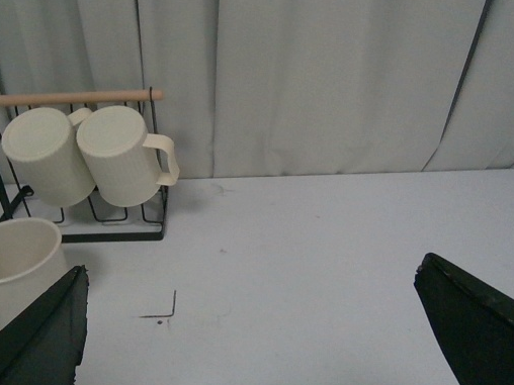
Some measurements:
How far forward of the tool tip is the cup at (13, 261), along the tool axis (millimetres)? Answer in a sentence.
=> The along-axis distance from the fingertips to the cup at (13, 261) works out to 245 millimetres.
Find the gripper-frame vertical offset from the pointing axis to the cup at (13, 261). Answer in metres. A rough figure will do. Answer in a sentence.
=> The up/down move of the end effector in its own frame that lines it up with the cup at (13, 261) is 0.22 metres down.
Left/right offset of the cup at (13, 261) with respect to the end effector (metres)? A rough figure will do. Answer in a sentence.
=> The TCP must translate sideways to align with the cup at (13, 261), by 0.21 metres to the left.
